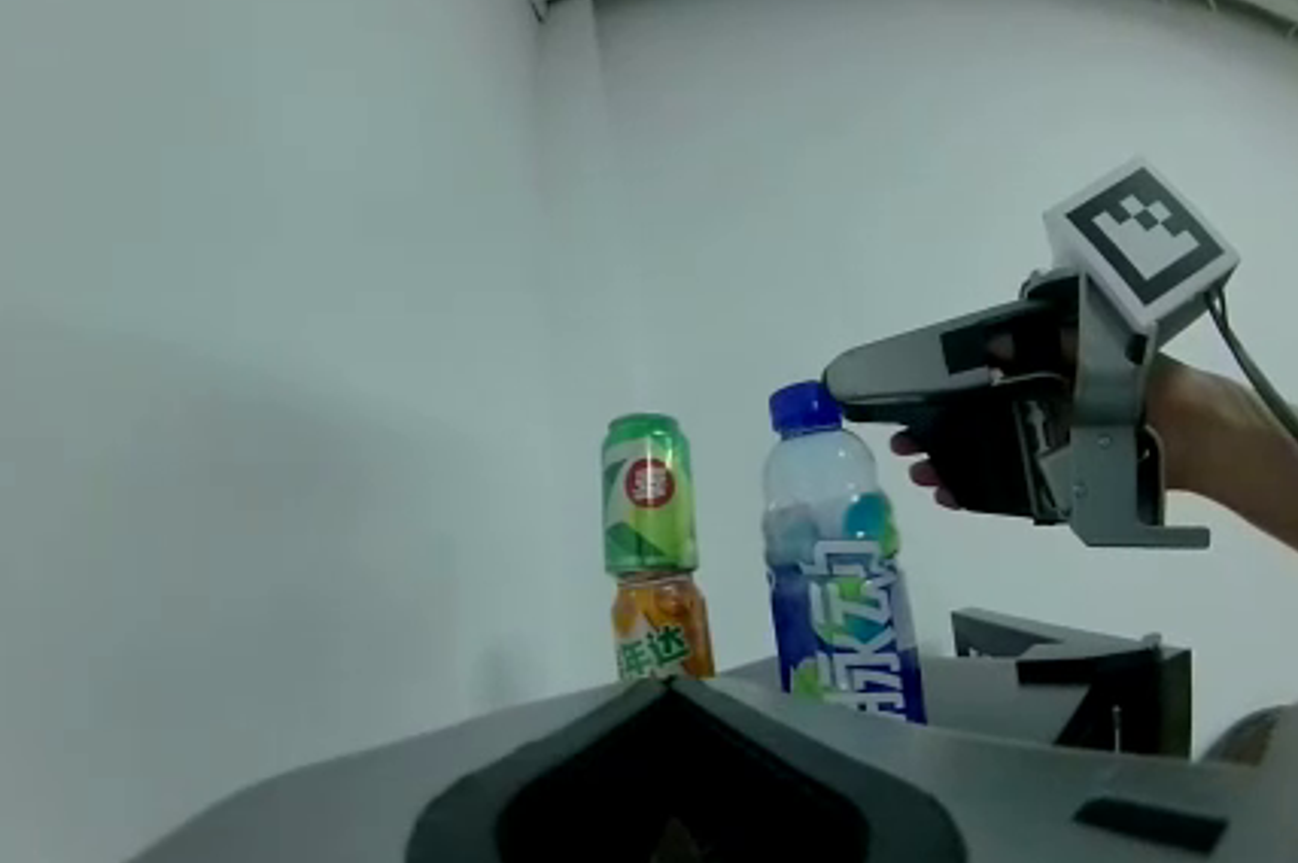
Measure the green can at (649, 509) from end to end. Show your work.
True size ~ 10.3 cm
Opposite edges: (646, 414), (652, 569)
Size in the image = sqrt((652 - 646)**2 + (569 - 414)**2) = 155 px
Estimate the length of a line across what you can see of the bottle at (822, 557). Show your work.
True size ~ 6.0 cm
Opposite edges: (771, 564), (897, 548)
Size in the image = sqrt((897 - 771)**2 + (564 - 548)**2) = 127 px
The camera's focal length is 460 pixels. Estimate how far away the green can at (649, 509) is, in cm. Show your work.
Depth = focal length * true size / size in the image = 460 * 10.3 / 155 = 30.6 cm
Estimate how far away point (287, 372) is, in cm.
28.9
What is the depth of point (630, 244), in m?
0.839
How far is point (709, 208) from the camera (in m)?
0.831
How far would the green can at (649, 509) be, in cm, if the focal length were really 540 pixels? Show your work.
Depth = focal length * true size / size in the image = 540 * 10.3 / 155 = 35.9 cm
